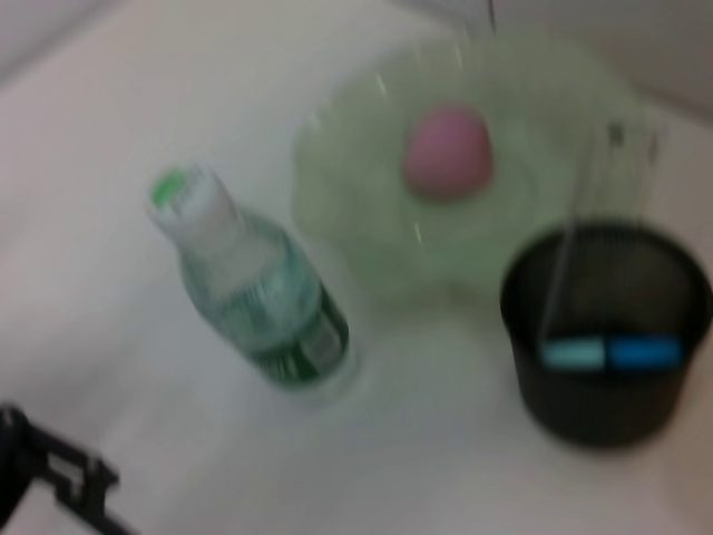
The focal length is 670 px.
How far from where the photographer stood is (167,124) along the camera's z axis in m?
0.604

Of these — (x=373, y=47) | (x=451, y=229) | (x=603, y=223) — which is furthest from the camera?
(x=373, y=47)

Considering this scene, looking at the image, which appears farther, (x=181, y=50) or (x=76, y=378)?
(x=181, y=50)

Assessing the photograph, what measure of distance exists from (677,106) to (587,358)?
0.800 ft

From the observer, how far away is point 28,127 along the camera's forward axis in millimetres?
656

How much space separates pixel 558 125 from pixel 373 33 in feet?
0.742

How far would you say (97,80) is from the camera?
673 millimetres

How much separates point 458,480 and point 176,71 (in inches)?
18.75

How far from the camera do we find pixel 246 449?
0.397 metres

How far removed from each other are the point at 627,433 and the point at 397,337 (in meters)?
0.145

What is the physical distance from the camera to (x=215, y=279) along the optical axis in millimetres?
313

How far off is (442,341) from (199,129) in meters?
0.311

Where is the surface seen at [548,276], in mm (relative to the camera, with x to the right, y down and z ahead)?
(84, 4, 306)

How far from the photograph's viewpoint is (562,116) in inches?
17.58

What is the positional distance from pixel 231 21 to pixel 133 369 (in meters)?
0.385

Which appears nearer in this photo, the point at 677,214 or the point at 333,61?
the point at 677,214

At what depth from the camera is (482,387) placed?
38.2 centimetres

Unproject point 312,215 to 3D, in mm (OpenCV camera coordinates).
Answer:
(-35, -36, 453)

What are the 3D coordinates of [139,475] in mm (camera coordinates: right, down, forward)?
(-134, 123, 406)

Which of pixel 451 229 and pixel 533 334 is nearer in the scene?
pixel 533 334

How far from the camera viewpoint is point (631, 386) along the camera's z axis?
0.862ft

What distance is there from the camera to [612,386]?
264mm

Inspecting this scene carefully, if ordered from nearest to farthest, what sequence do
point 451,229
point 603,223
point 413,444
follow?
point 603,223 < point 413,444 < point 451,229
